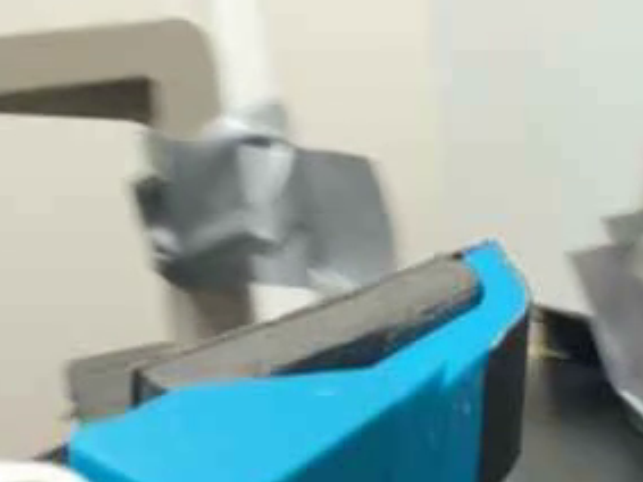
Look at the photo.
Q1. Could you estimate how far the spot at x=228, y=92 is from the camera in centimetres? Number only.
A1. 34

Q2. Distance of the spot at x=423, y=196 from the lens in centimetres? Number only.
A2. 117

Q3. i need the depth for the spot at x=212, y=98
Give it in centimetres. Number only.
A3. 34

